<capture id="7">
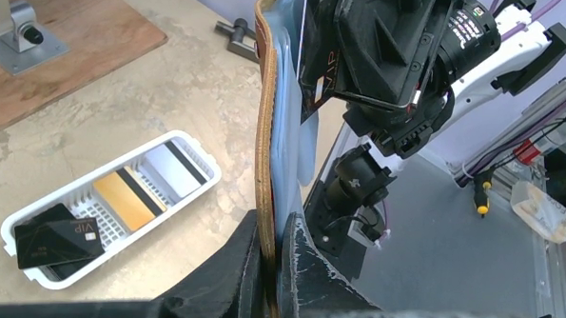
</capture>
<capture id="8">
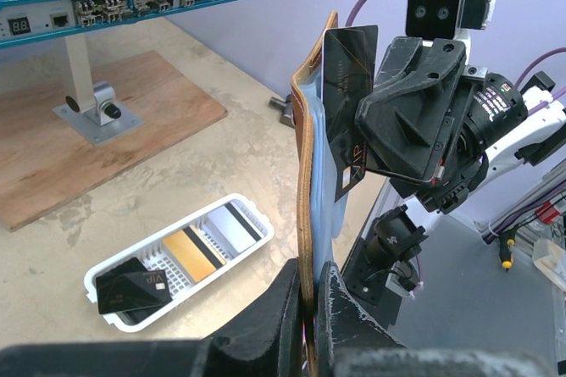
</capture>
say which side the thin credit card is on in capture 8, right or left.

left

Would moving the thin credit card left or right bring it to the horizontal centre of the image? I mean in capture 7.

right

